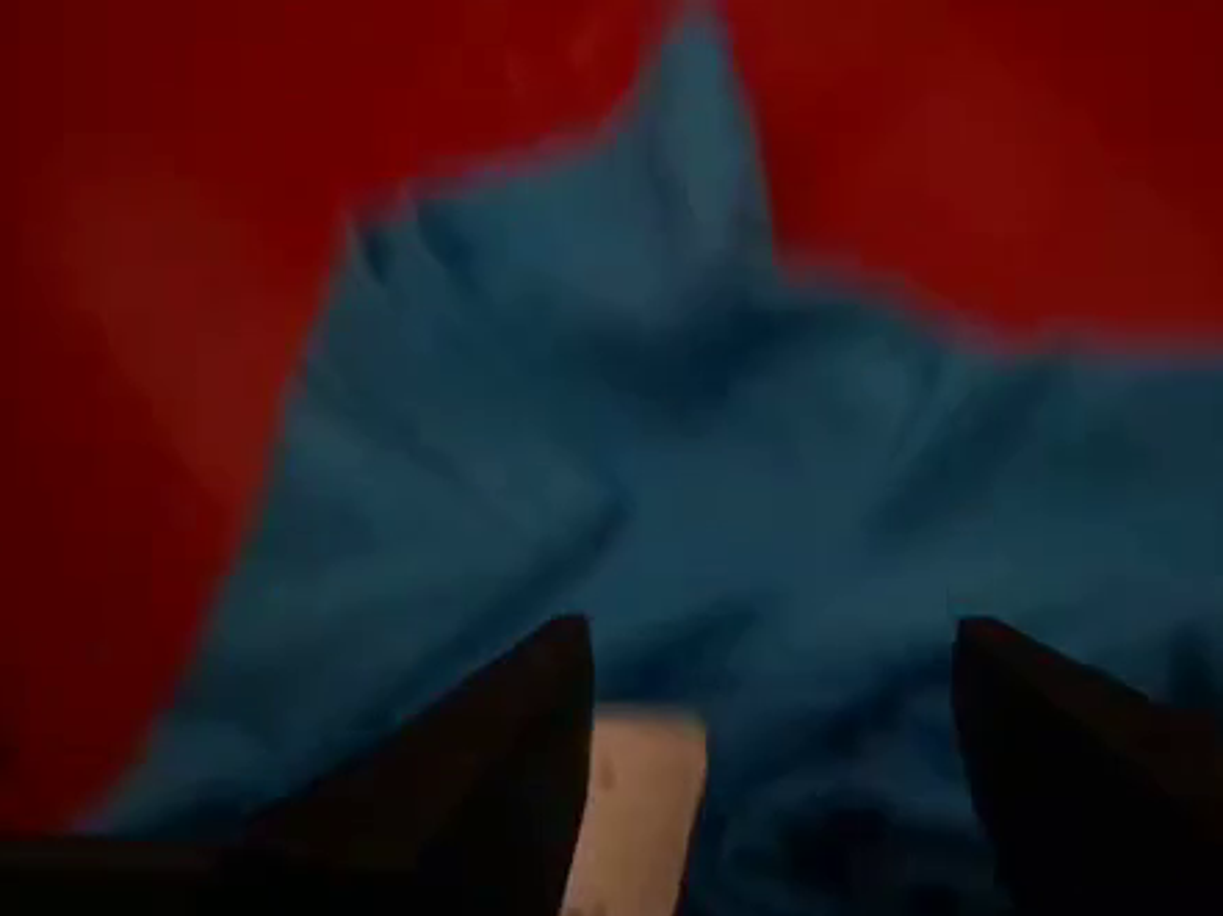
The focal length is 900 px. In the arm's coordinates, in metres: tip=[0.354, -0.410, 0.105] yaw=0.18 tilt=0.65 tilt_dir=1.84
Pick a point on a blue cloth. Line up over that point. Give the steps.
Blue cloth: at (623, 430)
Where the gripper would land: (762, 679)
Gap right in the picture ≈ -0.024 m
Gap up in the picture ≈ 0.047 m
Picture right, in the arm's axes = (cos(yaw), sin(yaw)) = (cos(0.18), sin(0.18)) = (0.984, 0.179)
Picture up, in the arm's axes = (-sin(yaw), cos(yaw)) = (-0.179, 0.984)
Move = gap right × picture right + gap up × picture up = -0.024 × (0.984, 0.179) + 0.047 × (-0.179, 0.984) = (-0.032, 0.042) m
Target = tip + move = (0.354, -0.410) + (-0.032, 0.042) = (0.322, -0.368) m
Length of the move = √((-0.032)² + 0.042²) = 0.053 m
Lined up to begin with (within 0.02 m)? 0.053 ≥ 0.02, so no
